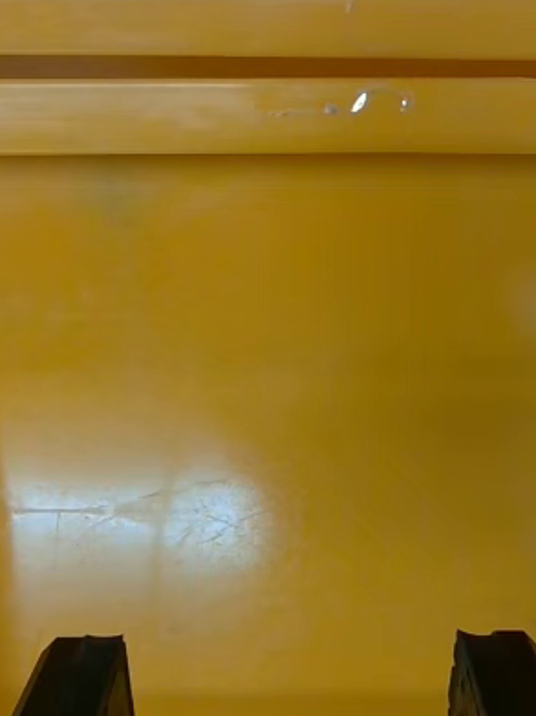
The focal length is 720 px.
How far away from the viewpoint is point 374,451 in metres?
0.248

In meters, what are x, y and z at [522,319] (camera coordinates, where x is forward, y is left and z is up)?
(0.226, -0.081, 0.012)

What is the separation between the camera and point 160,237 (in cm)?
21.8

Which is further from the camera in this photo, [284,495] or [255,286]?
[284,495]

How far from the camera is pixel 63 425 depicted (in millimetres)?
246

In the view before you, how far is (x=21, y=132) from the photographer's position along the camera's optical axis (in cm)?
14.4

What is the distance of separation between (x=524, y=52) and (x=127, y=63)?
3.10 inches

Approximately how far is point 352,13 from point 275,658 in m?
0.241

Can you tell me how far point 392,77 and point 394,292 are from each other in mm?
93

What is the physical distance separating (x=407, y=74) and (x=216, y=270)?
0.098 meters

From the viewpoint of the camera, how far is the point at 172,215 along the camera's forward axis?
21.5 centimetres

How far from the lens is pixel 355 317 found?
227mm

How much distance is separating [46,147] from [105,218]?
70 millimetres

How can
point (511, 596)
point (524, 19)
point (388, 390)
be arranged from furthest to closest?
point (511, 596) → point (388, 390) → point (524, 19)

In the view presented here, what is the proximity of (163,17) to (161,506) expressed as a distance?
6.72 inches

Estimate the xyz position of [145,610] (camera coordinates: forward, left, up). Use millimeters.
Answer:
(279, 46, -95)

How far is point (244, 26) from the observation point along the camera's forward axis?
0.137 metres

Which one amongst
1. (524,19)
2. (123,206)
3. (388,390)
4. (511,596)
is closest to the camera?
(524,19)

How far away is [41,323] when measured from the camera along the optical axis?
0.230 meters

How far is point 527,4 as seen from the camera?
0.132 metres

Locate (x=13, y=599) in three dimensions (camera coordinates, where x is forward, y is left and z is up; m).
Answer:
(0.277, 0.095, -0.090)

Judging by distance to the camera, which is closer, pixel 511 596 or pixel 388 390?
pixel 388 390

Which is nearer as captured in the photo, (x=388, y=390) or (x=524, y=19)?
(x=524, y=19)
